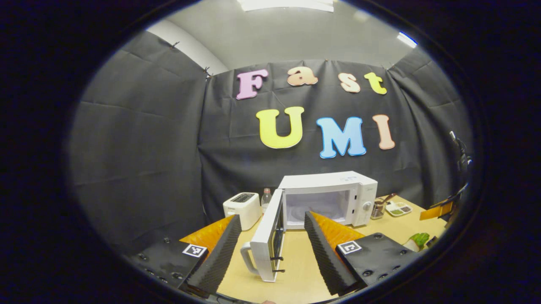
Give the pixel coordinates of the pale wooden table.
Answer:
[295, 270]

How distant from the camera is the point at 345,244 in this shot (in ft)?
0.213

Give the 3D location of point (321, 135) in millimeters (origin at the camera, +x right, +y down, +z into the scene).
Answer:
(362, -158, 907)

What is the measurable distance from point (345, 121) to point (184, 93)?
131.5 cm

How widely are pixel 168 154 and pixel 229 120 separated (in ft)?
1.860

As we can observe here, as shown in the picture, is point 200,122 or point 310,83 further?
point 200,122

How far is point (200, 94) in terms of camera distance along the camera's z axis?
3.405ft

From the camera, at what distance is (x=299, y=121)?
3.072 feet

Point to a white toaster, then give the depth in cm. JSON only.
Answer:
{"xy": [242, 208], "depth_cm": 59.1}

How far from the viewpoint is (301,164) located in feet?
3.019

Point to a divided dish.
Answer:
[399, 208]

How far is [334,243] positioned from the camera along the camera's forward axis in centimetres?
7.4

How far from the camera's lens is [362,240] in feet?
0.204

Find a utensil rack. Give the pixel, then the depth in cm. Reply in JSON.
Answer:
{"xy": [378, 207], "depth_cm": 48.6}

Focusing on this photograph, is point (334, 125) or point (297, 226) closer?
point (297, 226)

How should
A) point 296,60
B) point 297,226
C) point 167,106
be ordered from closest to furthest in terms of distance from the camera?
point 297,226 < point 167,106 < point 296,60

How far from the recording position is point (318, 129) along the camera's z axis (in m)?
0.914

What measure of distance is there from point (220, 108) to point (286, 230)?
44.84 inches

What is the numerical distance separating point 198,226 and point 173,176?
501 millimetres

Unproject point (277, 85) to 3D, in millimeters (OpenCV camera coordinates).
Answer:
(57, -668, 1002)

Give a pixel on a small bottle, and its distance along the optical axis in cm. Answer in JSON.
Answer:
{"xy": [266, 197], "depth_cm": 68.4}

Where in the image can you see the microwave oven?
[327,198]

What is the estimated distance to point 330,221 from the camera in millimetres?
113
